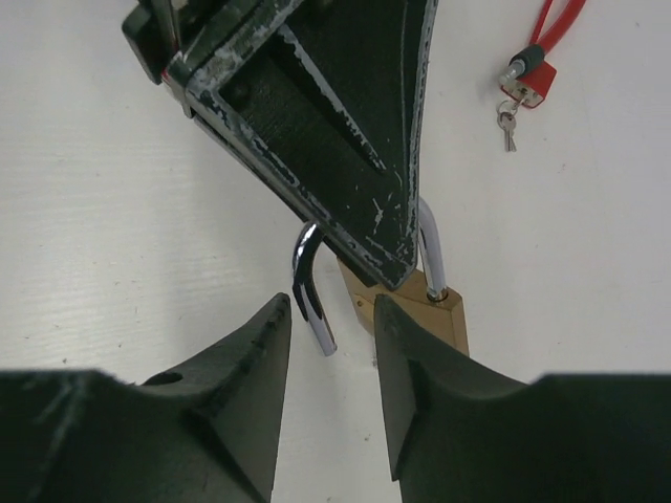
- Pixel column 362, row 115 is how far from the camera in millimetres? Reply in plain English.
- It's about 104mm away.
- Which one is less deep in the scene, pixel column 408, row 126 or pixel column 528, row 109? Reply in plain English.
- Should be pixel column 408, row 126.
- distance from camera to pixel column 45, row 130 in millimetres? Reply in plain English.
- 239mm, roughly.
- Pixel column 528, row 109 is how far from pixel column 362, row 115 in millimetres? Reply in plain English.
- The distance is about 289mm.
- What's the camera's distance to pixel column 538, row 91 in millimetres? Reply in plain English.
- Approximately 315mm.
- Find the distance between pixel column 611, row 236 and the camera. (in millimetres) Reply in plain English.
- Roughly 342mm from the viewpoint.
